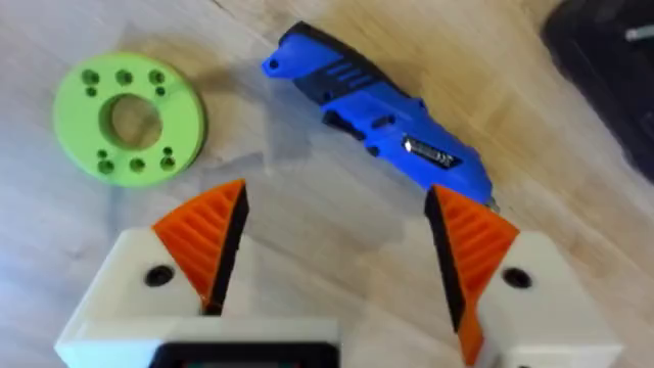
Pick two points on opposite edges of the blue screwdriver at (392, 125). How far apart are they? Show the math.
True span ≈ 20.1 cm
Opposite edges: (279, 42), (492, 199)
Apparent span = sqrt((492 - 279)^2 + (199 - 42)^2) = 265 px
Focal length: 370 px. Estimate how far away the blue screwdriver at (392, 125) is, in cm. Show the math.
Distance from the camera = focal length * true span / apparent span = 370 * 20.1 / 265 = 28.1 cm
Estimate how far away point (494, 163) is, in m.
0.338
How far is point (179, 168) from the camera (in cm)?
25.9
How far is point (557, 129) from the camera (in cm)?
34.5
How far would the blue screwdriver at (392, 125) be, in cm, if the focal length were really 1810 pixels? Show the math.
Distance from the camera = focal length * true span / apparent span = 1810 * 20.1 / 265 = 137.3 cm
